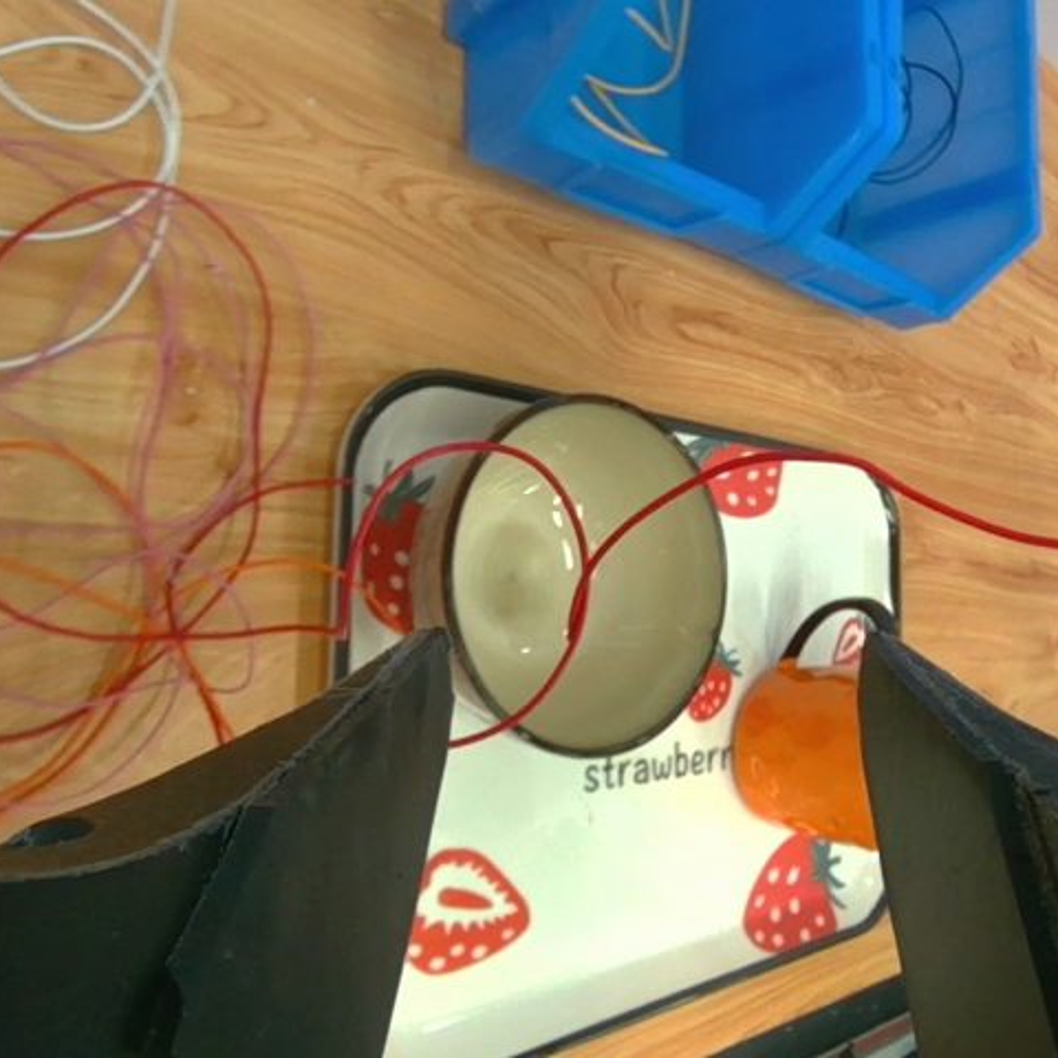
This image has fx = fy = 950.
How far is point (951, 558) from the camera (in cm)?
65.3
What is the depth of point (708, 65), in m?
0.473
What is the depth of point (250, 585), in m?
0.321
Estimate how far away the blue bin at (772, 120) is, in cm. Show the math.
True span ≈ 18.7 cm
Edge pixels: (466, 127), (900, 127)
Apparent span = 900 - 466 = 434 px
Depth = focal length * true span / apparent span = 950 * 18.7 / 434 = 40.9 cm
